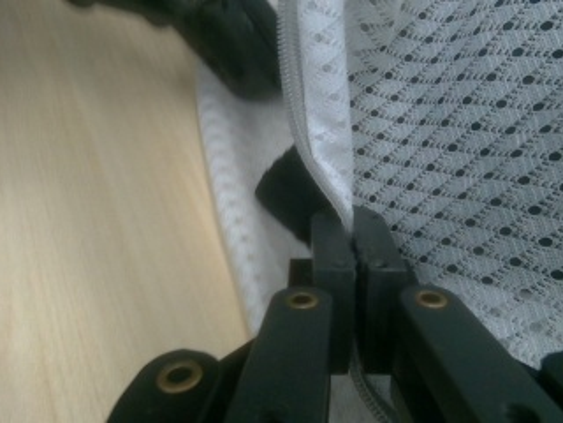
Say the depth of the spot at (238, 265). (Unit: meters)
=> Depth: 0.125 m.
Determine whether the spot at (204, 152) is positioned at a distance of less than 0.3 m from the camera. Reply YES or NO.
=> YES
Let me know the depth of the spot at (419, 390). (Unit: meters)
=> About 0.064 m.
